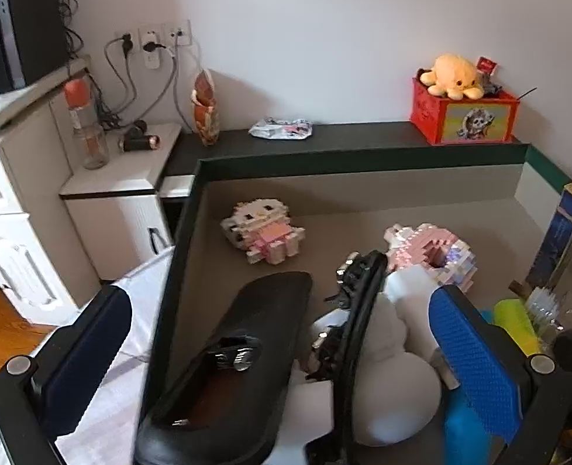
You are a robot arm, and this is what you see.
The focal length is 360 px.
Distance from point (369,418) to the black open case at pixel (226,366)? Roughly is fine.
6 centimetres
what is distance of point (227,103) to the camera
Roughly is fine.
112 centimetres
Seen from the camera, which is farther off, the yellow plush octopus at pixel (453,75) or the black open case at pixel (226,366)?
the yellow plush octopus
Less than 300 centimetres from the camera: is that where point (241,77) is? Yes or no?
yes
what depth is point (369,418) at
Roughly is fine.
13 centimetres
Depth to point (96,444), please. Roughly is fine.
14 centimetres
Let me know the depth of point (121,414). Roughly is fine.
16 centimetres
